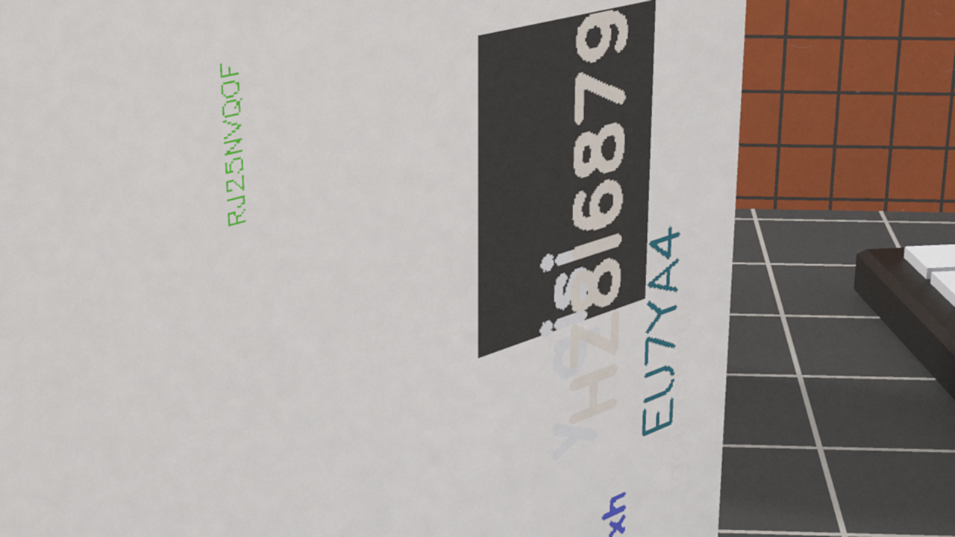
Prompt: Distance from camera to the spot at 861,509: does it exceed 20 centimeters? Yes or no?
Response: Yes

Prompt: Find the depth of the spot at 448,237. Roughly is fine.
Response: Along the camera's viewing axis, the spot at 448,237 is 18 centimeters out.

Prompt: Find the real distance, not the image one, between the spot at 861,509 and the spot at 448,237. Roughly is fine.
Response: As the crow flies, the spot at 861,509 to the spot at 448,237 is 21 centimeters.

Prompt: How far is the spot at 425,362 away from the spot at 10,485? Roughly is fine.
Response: The distance from the spot at 425,362 to the spot at 10,485 is 5 centimeters.

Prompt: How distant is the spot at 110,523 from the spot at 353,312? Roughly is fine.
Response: The spot at 110,523 lies at a distance from the spot at 353,312 of about 3 centimeters.

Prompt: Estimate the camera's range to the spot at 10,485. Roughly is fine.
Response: Looking through the camera, the spot at 10,485 is about 15 centimeters away.

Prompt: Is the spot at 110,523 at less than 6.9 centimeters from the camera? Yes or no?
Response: No

